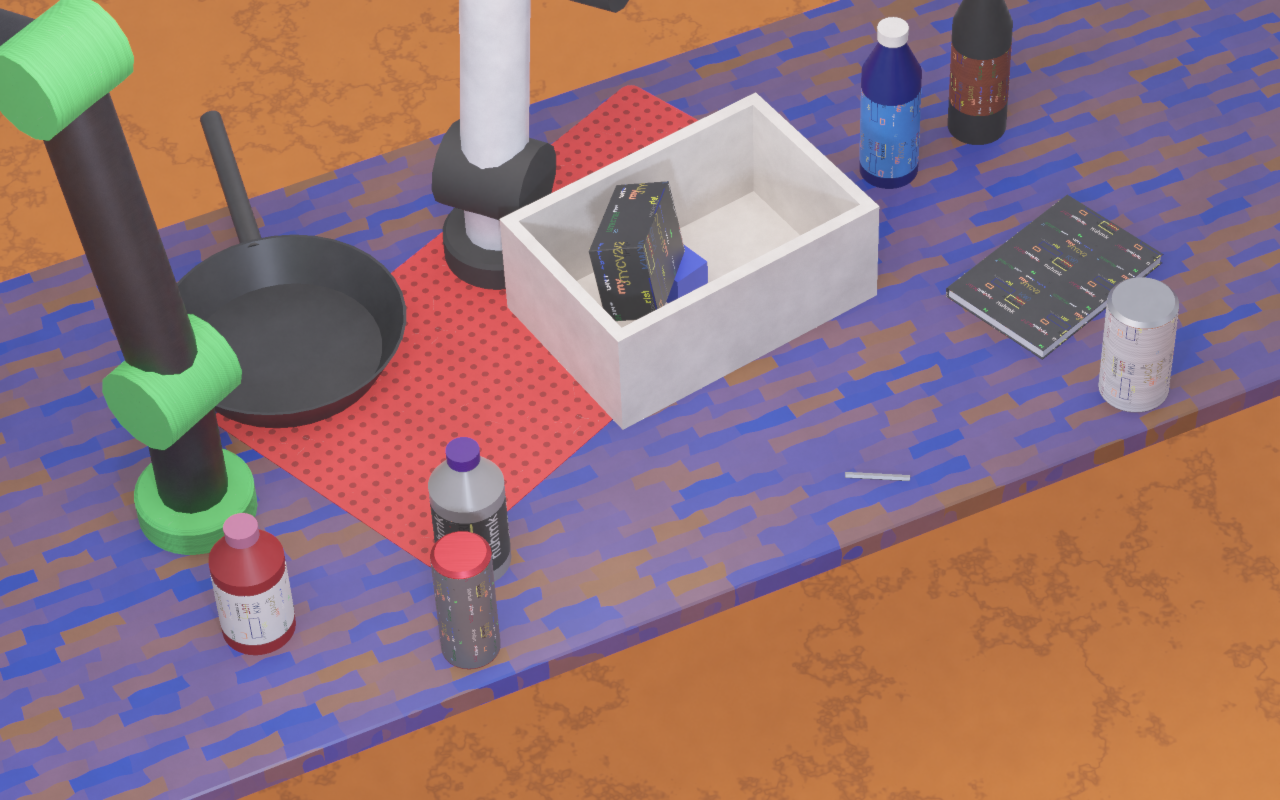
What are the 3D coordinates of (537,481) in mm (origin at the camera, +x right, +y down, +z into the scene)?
(-95, 76, 3091)

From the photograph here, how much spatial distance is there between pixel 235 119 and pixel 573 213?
1.243m

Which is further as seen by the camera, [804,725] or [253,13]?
[253,13]

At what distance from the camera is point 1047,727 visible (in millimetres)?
3624

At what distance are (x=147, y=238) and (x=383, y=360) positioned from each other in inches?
16.02

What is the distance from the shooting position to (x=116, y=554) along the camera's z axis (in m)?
3.049

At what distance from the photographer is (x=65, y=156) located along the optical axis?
2.750 m

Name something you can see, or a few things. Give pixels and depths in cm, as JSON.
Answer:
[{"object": "book", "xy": [1052, 276], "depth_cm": 323.4}]

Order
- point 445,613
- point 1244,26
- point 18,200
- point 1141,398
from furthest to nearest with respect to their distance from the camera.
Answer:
point 18,200 > point 1244,26 > point 1141,398 > point 445,613

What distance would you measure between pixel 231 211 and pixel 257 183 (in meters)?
0.977

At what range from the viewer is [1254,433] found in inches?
153.73

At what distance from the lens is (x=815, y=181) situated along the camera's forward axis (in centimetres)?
321.4

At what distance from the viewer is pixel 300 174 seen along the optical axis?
13.973ft

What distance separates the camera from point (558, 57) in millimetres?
4396

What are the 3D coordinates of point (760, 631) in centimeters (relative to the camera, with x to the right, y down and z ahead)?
(13.5, 26.0, 372.8)

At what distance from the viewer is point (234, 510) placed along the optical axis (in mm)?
3034

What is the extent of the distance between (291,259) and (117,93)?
1.194 m

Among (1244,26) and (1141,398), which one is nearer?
(1141,398)
